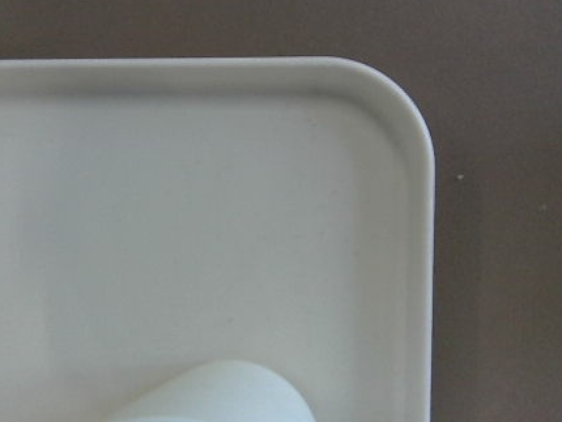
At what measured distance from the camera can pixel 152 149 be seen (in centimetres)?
20.4

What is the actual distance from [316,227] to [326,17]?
7.0 centimetres

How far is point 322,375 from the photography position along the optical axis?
0.20 metres

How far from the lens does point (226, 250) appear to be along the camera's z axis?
20.3cm

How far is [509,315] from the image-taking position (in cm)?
19.7

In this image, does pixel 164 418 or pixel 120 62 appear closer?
pixel 164 418

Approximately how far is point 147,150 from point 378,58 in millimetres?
83

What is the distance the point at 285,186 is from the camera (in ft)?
0.66

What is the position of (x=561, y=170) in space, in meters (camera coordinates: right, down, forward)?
(0.089, -0.013, 0.194)

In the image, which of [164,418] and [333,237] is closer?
[164,418]

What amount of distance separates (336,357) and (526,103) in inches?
4.02

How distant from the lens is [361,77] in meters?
0.19

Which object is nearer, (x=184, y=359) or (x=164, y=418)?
(x=164, y=418)

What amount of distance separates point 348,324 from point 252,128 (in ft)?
0.24

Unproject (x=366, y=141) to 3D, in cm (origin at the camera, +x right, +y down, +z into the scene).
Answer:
(2.8, -2.2, 19.6)

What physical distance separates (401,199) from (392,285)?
0.03 meters

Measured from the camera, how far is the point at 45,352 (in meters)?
0.21

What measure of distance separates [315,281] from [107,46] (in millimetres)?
108

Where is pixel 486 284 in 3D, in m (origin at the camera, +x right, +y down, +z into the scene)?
(0.066, 0.024, 0.197)

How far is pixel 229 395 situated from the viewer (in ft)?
0.60

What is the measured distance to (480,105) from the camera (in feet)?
0.64
